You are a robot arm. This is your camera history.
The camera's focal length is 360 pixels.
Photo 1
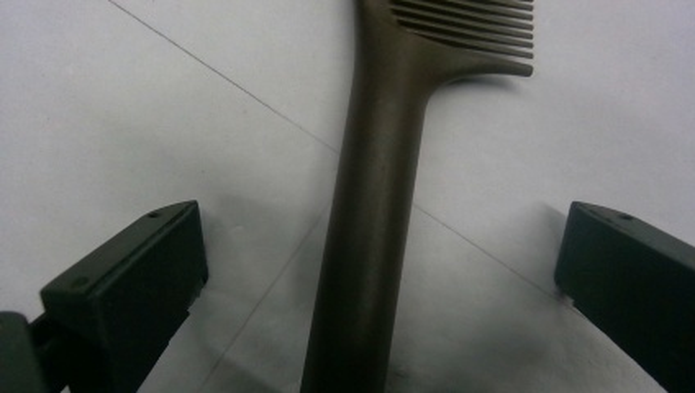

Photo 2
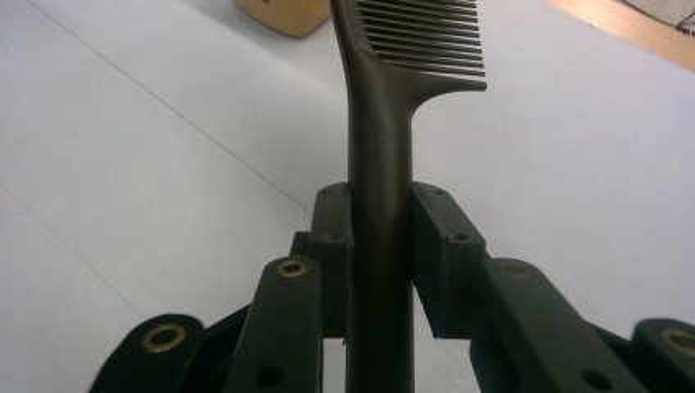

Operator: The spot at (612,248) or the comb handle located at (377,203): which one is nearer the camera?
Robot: comb handle located at (377,203)
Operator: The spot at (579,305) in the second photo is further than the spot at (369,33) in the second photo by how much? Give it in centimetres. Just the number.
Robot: 10.1
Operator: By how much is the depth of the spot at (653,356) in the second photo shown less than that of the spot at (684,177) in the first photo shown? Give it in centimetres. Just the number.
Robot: 4.2
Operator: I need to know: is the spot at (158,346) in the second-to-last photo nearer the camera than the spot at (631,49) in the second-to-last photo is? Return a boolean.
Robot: True
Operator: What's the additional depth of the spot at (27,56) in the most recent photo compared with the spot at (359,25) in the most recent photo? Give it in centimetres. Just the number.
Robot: 13.8
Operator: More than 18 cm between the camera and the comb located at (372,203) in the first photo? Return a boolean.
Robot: False
